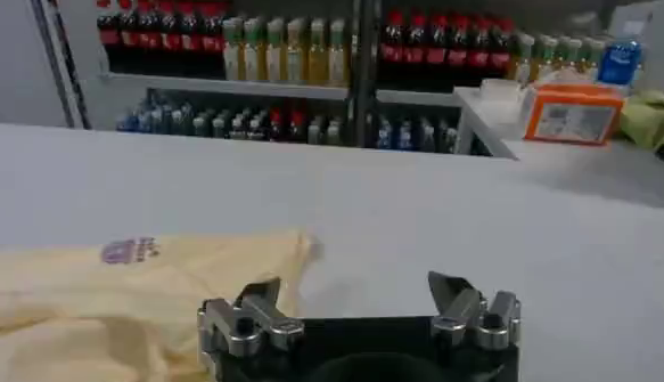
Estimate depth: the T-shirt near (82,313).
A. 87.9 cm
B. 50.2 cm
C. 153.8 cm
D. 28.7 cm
D
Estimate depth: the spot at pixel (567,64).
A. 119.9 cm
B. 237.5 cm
A
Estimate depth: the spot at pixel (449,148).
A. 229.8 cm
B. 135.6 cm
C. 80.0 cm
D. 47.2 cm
B
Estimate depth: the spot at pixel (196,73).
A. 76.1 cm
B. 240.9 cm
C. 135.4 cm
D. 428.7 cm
C
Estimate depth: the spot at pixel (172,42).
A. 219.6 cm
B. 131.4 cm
B
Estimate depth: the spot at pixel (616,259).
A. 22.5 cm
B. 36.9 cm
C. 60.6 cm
B
